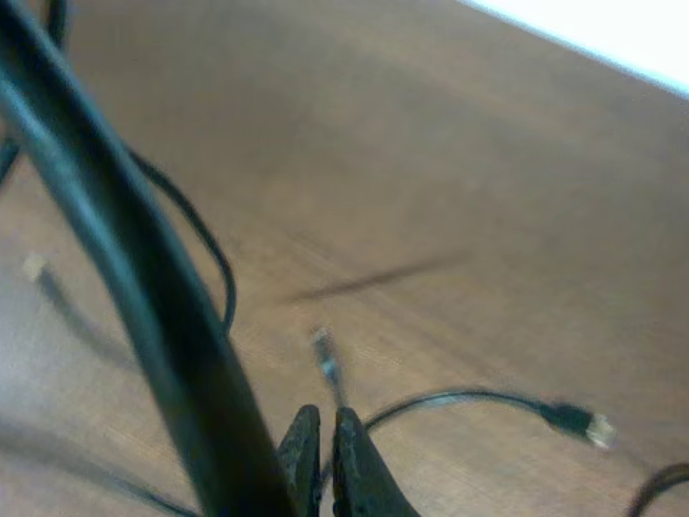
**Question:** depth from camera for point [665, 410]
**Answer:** 0.387 m

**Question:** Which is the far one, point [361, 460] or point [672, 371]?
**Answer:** point [672, 371]

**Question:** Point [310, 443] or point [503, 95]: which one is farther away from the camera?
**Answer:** point [503, 95]

